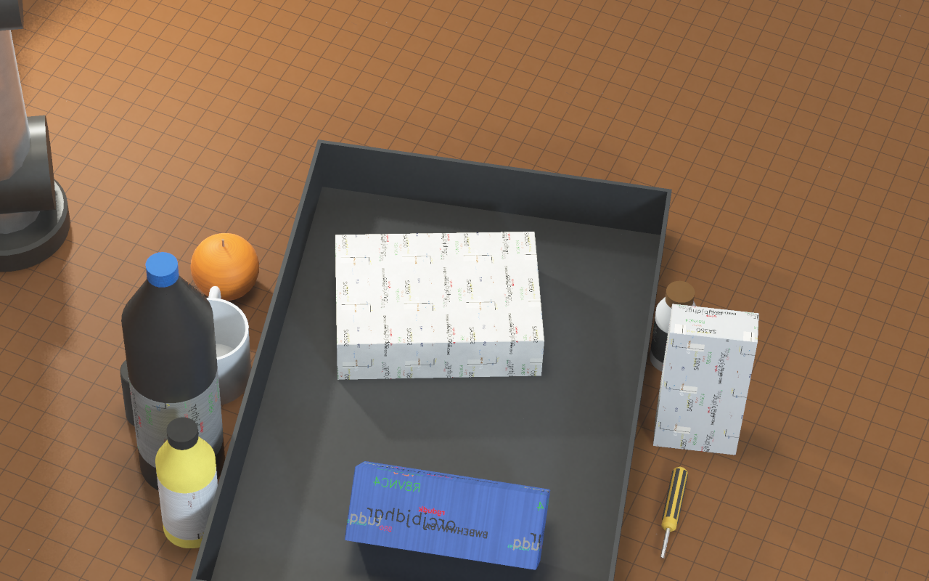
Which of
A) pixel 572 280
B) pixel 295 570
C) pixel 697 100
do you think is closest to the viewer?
pixel 295 570

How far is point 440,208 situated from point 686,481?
1.507 ft

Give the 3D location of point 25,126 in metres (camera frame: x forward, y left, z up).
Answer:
(2.487, 0.464, 0.173)

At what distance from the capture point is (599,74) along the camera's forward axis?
9.295 feet

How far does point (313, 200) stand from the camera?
2646mm

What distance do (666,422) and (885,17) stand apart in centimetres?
73.8

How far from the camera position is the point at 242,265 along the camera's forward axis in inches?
100.14

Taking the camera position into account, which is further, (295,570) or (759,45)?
(759,45)

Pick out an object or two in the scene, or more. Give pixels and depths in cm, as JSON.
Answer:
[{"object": "bottle", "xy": [185, 483], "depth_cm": 229.0}, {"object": "screwdriver", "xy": [673, 504], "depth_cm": 240.8}]

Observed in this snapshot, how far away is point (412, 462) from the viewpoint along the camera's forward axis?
8.033 ft

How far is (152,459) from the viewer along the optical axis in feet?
7.81

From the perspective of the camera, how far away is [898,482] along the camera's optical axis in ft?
8.05

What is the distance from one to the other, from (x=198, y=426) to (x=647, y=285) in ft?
1.83

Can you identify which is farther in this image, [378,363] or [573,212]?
[573,212]

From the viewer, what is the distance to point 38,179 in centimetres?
253.0

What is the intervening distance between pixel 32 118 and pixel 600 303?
0.65 m

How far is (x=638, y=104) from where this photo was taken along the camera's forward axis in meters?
2.80

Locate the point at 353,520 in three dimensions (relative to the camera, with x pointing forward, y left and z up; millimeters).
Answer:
(2321, 109, -226)
